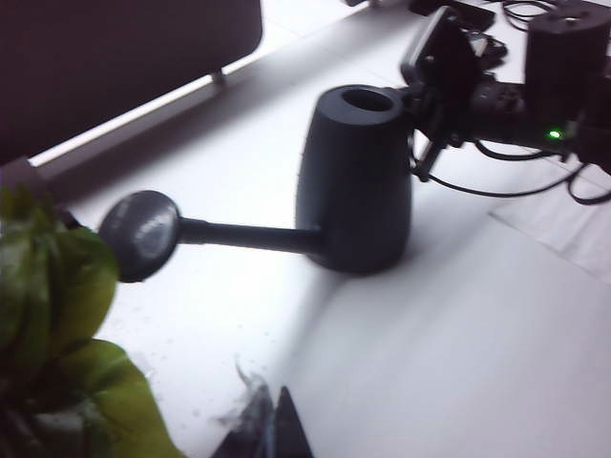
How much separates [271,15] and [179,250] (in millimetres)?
596

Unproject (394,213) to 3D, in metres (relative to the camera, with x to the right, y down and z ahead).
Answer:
(0.082, -0.017, 0.439)

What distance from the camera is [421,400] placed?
0.397 metres

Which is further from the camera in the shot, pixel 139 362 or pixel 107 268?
pixel 139 362

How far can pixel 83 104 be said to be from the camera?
0.578 m

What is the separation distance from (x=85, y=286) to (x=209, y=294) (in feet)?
0.911

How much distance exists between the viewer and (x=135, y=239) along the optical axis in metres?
0.295

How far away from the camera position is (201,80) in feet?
2.413

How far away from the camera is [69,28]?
511mm

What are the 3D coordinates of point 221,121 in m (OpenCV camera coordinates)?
(-0.142, -0.167, 0.666)

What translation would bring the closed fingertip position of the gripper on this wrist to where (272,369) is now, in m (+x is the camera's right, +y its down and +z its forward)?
(-0.030, 0.096, 0.321)

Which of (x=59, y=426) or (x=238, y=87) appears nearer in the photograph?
(x=59, y=426)

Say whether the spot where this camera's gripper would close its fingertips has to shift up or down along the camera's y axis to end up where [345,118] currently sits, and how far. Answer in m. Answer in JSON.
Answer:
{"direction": "up", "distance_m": 0.136}

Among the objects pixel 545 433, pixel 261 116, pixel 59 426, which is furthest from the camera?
pixel 261 116

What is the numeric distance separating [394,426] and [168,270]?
0.949ft

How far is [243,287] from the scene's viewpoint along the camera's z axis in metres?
0.476

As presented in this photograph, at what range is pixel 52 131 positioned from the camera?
1.875 feet

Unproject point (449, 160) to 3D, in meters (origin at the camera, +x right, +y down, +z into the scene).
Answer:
(0.189, -0.097, 0.604)

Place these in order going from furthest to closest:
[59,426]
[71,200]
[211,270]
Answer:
[71,200]
[211,270]
[59,426]

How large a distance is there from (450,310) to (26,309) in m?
0.383

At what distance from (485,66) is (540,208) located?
330mm

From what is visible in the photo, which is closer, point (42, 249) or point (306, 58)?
point (42, 249)

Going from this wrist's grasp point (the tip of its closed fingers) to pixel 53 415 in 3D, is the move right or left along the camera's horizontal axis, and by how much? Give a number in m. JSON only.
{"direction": "left", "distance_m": 0.099}

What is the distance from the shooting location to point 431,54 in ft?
1.228

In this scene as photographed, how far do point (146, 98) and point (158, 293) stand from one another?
0.320 metres

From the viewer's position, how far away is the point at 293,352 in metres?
0.428

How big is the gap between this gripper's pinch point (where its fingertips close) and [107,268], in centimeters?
13.9
